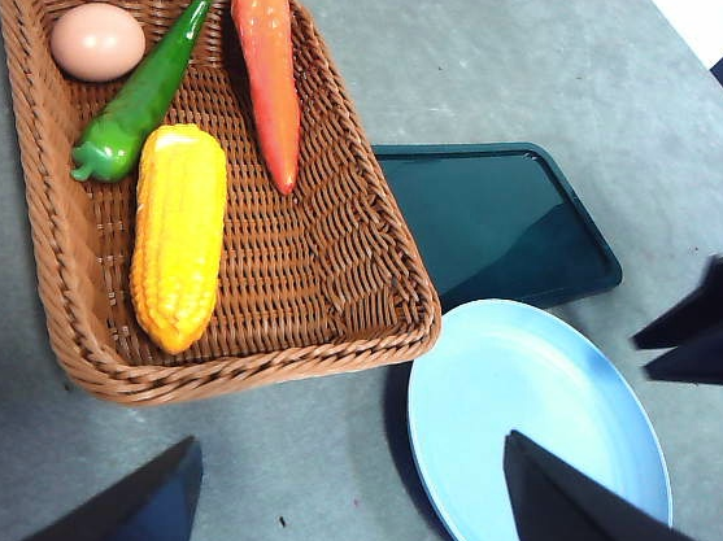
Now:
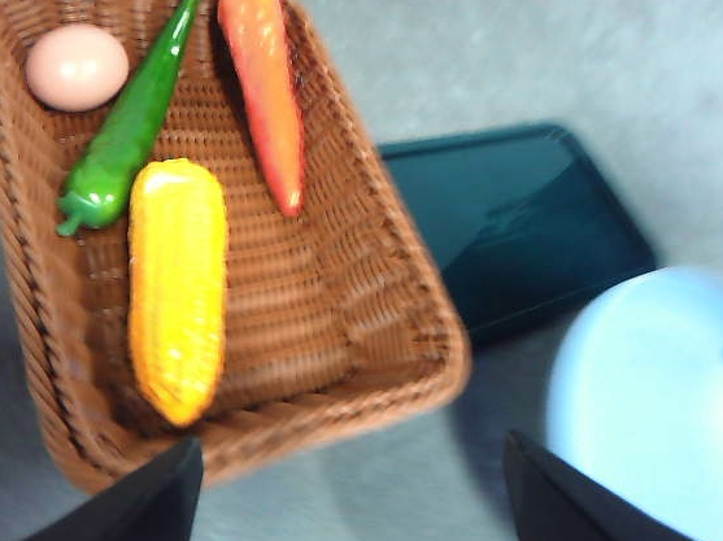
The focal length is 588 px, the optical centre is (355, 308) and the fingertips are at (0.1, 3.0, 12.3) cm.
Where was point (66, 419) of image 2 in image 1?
[73, 324]
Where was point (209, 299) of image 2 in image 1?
[209, 244]
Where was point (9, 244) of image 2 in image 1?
[32, 173]
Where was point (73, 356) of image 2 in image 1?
[81, 279]
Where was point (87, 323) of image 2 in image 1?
[92, 263]
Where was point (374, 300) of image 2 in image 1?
[361, 270]
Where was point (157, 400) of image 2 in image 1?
[155, 328]
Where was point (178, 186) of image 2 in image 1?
[187, 145]
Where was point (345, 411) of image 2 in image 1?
[332, 354]
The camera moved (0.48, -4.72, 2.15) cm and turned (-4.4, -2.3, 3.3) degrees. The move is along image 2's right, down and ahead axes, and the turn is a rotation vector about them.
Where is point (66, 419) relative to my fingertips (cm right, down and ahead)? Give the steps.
Same point in image 1: (73, 324)
Lens distortion: small
Corrected for the turn = (73, 324) rotated by (4.4, 2.3, -3.3) degrees = (102, 294)
Disparity in y = 294 - 419 = -125 px
Pixels from centre = 294 - 308 = -14 px
Depth = (focal length * move down - pixels from centre * move ahead) / disparity = (588 * (-4.72) - (-14) * 2.15) / (-125) = (-2775.36 - (-30.1)) / (-125) = -2745.26 / (-125) = 22.0 cm
Right of the camera = (x - centre x) * depth / focal length = (66 - 355) * 22.0 / 588 = -10.8 cm
Down from the camera = (y - centre y) * depth / focal length = (419 - 308) * 22.0 / 588 = 4.2 cm
From the fingertips = (right, down, depth) - fingertips = (-10.8, 4.2, 22.0) - (0.1, 3.0, 12.3) = (-10.9, 1.2, 9.7) cm
Would closing now pinch that exact spot? no
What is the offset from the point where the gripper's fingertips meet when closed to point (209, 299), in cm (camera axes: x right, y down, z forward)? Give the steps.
Same point in image 1: (209, 244)
Lens distortion: small
Corrected for the turn = (209, 244) rotated by (4.4, 2.3, -3.3) degrees = (228, 207)
Disparity in y = 207 - 299 = -92 px
Pixels from centre = 207 - 308 = -101 px
Depth = (focal length * move down - pixels from centre * move ahead) / disparity = (588 * (-4.72) - (-101) * 2.15) / (-92) = (-2775.36 - (-217.15)) / (-92) = -2558.21 / (-92) = 27.8 cm
Right of the camera = (x - centre x) * depth / focal length = (209 - 355) * 27.8 / 588 = -6.9 cm
Down from the camera = (y - centre y) * depth / focal length = (299 - 308) * 27.8 / 588 = -0.4 cm
From the fingertips = (right, down, depth) - fingertips = (-6.9, -0.4, 27.8) - (0.1, 3.0, 12.3) = (-7.0, -3.4, 15.5) cm
Would closing now pinch that exact spot? no
